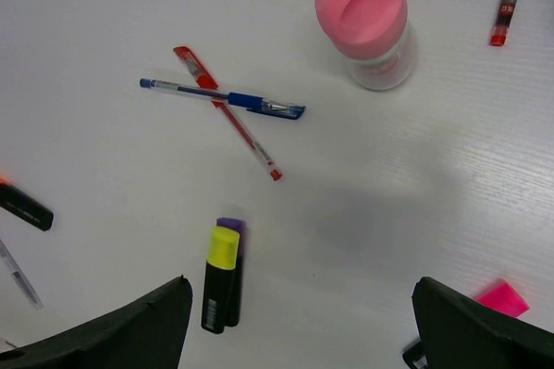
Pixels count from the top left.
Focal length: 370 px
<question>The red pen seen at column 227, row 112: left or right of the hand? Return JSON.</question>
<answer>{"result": "left"}</answer>
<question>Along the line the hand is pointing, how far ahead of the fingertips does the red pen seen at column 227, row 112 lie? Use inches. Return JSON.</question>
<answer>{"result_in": 8.4}</answer>
